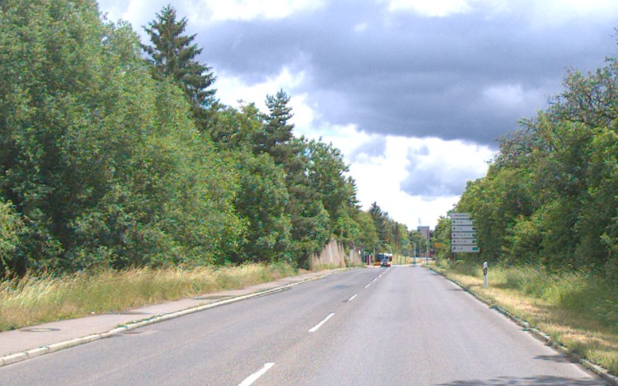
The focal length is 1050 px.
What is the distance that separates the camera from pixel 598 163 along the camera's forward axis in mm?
37153

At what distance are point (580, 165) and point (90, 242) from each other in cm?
2038

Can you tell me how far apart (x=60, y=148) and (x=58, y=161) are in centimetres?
115

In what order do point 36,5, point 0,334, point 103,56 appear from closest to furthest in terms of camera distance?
point 0,334, point 36,5, point 103,56

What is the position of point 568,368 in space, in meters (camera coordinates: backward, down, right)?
(-13.70, 2.23, 3.45)

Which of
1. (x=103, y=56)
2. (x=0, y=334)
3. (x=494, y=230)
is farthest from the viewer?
(x=494, y=230)

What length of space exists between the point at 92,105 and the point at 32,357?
22651mm

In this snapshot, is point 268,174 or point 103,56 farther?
point 268,174

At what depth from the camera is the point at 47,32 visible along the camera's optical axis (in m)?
38.8

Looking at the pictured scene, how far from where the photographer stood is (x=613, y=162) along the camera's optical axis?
34.4 m

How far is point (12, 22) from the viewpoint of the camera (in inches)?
1493

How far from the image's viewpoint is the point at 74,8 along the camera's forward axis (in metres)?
40.6

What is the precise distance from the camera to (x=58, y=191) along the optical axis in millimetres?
38029

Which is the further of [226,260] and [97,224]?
[226,260]

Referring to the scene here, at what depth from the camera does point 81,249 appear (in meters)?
37.9

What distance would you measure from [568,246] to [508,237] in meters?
21.3

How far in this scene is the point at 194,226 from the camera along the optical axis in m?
43.4

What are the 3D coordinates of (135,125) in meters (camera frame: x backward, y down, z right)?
(-38.80, -2.26, -6.16)

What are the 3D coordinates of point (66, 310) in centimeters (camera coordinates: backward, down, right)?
(-2634, 273, -586)

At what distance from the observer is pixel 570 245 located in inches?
1685

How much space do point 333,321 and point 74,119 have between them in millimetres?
16978

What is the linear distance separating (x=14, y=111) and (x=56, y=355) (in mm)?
20323

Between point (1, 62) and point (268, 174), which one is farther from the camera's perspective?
point (268, 174)
